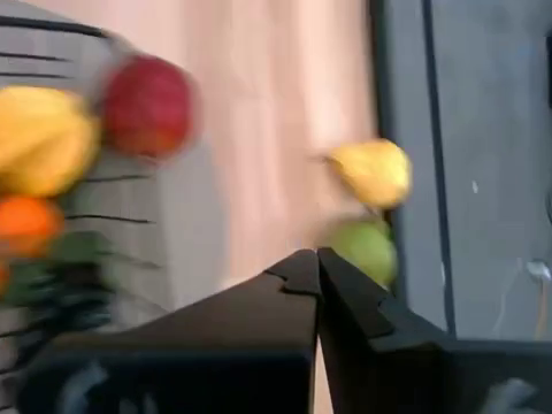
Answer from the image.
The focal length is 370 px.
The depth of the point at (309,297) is 2.6 inches.
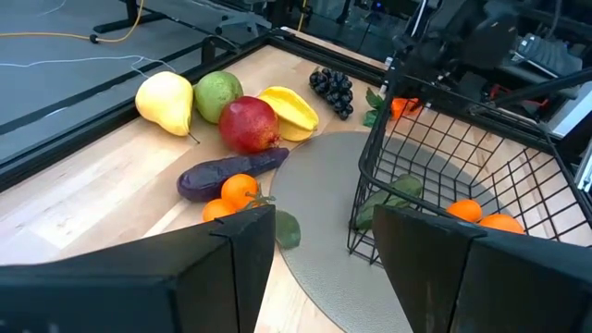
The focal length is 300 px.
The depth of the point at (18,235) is 11.2 inches.
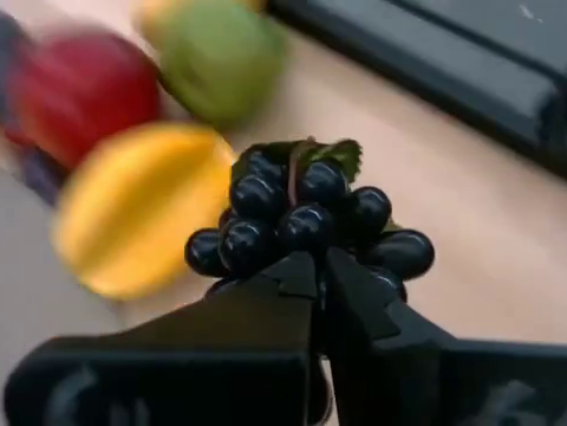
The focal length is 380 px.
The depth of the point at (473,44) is 12.2 inches.
